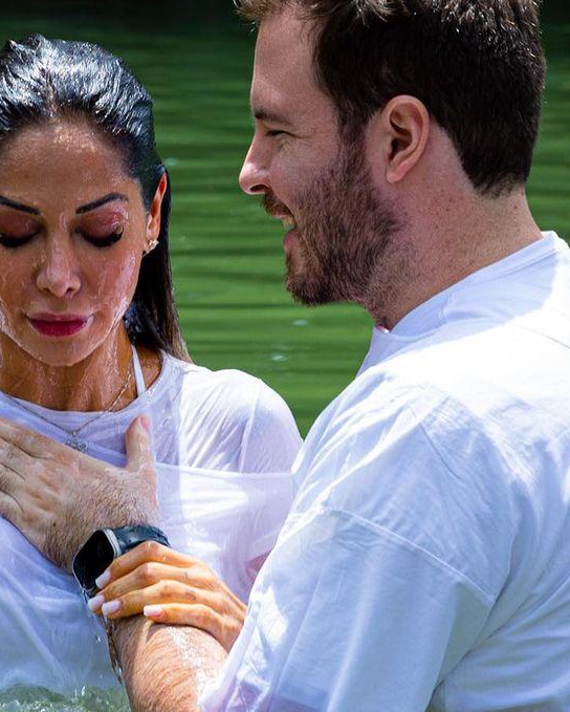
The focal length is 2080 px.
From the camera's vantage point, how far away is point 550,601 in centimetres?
292

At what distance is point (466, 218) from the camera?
313cm

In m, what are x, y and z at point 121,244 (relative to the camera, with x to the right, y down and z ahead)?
(-0.30, -0.20, 3.75)

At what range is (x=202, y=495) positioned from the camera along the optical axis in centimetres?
389

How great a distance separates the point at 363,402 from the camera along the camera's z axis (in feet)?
9.55

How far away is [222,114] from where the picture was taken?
12.3 meters

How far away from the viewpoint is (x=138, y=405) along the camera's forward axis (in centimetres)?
398

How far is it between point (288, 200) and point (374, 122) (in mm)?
230

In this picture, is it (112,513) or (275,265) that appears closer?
(112,513)

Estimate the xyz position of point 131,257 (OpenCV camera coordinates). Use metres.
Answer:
(-0.28, -0.18, 3.78)

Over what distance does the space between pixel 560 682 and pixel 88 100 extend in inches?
55.0

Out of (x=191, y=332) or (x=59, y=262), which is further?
(x=191, y=332)

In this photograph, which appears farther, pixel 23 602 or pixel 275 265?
pixel 275 265

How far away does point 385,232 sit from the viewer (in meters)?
3.17

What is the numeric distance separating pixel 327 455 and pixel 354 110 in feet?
1.83

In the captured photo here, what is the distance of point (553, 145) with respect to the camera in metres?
11.3

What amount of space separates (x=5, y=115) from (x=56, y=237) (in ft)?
0.76

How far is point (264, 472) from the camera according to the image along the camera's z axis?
155 inches

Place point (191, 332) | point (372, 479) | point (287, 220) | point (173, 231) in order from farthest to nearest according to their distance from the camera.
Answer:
point (173, 231) > point (191, 332) > point (287, 220) > point (372, 479)

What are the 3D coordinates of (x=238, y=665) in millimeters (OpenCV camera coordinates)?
(-68, 453, 3022)

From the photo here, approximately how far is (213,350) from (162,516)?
3.02 meters

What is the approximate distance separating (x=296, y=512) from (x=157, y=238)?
1.09m

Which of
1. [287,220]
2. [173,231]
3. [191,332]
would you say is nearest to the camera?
[287,220]
